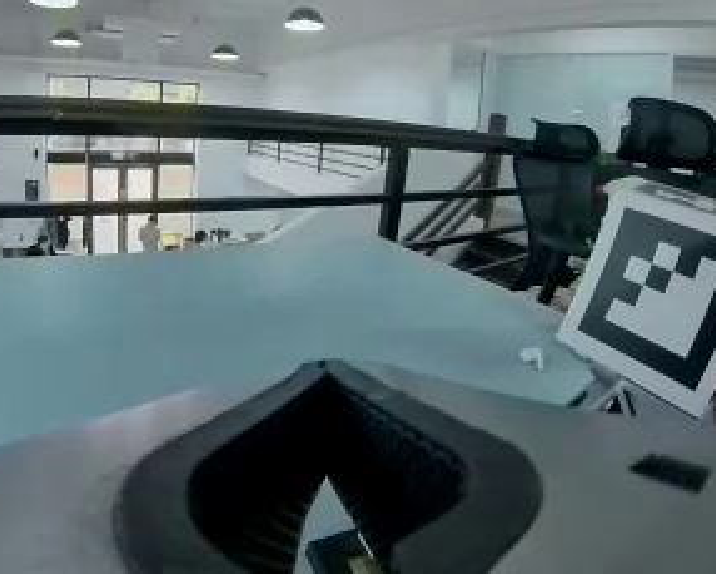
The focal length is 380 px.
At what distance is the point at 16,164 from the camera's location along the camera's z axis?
14.098 feet

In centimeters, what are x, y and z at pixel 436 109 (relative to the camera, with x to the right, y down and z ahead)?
(117.7, -232.8, 486.9)

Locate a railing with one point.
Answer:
[71, 116]

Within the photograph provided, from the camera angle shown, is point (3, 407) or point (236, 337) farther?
point (236, 337)

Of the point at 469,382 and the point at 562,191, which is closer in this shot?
the point at 469,382

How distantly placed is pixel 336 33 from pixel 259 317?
6.089 metres

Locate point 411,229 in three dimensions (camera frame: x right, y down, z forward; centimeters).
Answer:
(58.8, -60.1, 415.1)

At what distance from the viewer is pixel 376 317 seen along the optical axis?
53.3 cm

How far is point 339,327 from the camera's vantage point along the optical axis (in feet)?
1.620

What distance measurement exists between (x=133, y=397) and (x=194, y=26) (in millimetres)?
6995

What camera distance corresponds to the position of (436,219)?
4.392 meters

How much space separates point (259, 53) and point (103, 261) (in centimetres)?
657.9

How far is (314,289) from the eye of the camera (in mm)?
582

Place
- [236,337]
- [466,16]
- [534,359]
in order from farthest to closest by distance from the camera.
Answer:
[466,16], [534,359], [236,337]

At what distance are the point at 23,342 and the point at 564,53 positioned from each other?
6.315m

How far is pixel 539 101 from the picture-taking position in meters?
5.006

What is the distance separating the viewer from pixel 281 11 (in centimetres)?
536.6

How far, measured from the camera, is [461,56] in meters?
5.091
